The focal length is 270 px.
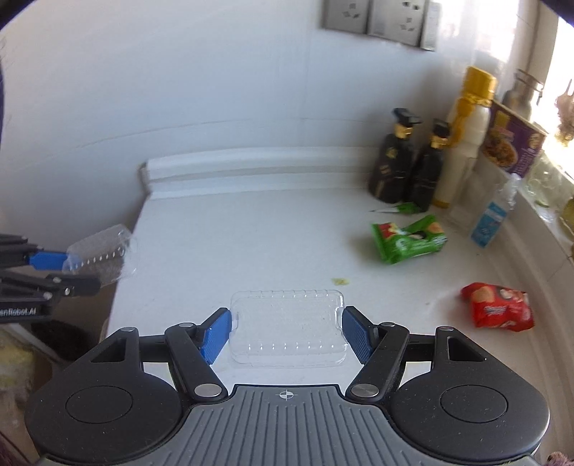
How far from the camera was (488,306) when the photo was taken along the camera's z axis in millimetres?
249

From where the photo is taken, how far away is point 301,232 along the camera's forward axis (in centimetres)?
37.0

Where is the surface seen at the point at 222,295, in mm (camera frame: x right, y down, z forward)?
(-76, 56, 293)

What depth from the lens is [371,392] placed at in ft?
0.180

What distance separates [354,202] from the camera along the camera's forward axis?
425 mm

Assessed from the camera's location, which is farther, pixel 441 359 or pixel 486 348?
pixel 486 348

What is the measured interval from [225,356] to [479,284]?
1.039ft

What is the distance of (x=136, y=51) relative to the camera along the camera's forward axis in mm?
249

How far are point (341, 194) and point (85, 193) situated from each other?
0.479m

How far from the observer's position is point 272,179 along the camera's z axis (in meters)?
0.429

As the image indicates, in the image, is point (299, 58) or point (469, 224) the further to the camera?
point (469, 224)

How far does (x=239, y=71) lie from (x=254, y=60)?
0.026 m

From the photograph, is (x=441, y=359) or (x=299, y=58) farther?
(x=299, y=58)

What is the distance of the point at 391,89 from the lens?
346 mm

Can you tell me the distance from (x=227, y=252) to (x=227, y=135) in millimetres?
183

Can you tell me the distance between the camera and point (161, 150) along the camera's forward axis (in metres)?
0.373

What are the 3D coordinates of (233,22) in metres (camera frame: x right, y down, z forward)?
(-0.073, -0.289, 0.250)

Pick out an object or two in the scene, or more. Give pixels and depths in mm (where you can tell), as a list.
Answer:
- purple box [509,143]: 313 mm
- green scrap [405,208]: 407 mm
- small clear bottle [492,219]
- yellow cap [479,85]: 268 mm
- green snack wrapper [409,238]: 324 mm
- red snack wrapper [499,305]: 246 mm
